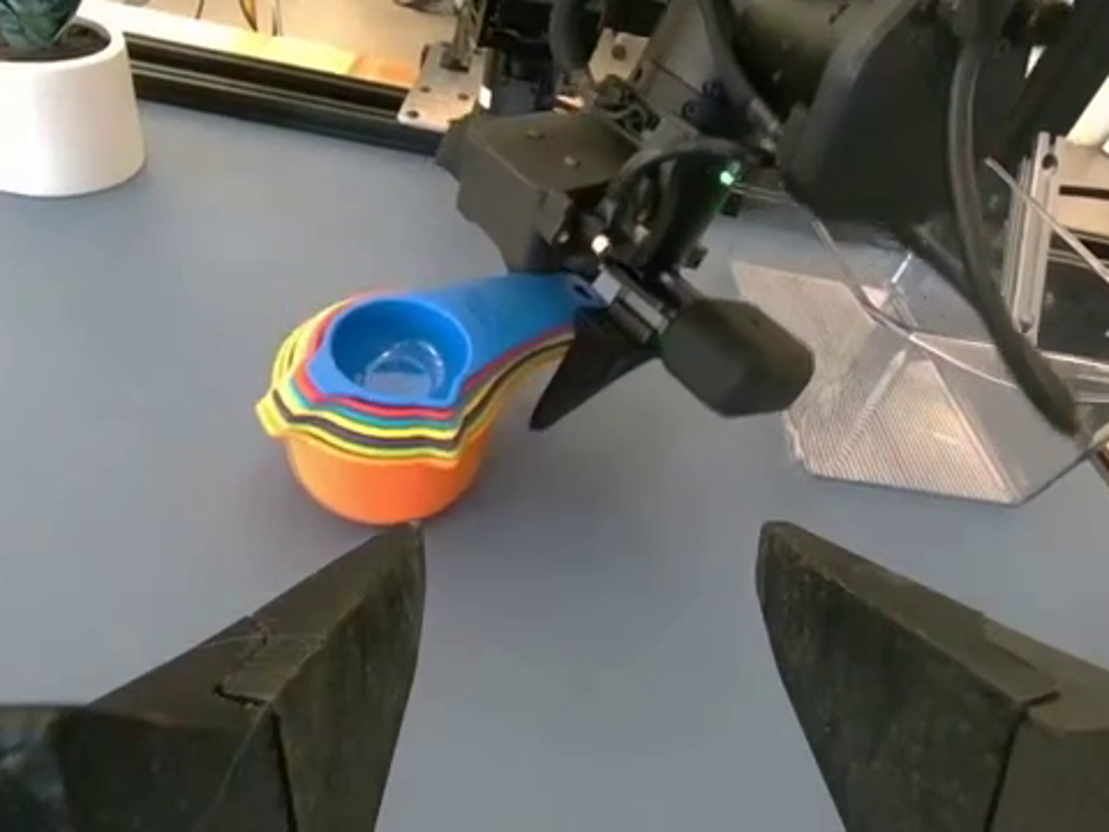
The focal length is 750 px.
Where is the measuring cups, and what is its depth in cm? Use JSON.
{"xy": [386, 412], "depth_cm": 26.0}
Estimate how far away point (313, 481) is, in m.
0.287
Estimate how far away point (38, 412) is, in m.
0.308
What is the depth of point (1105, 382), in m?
0.300
